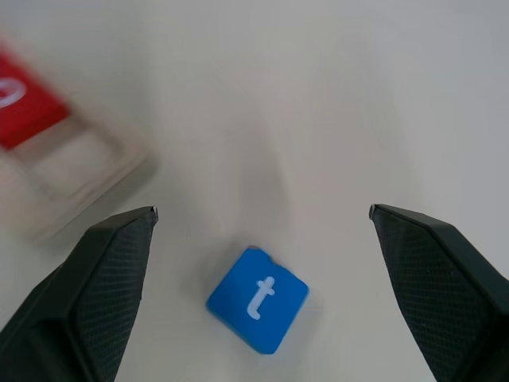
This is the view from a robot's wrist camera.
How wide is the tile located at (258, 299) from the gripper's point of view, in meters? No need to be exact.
0.03
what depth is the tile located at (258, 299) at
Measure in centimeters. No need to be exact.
13
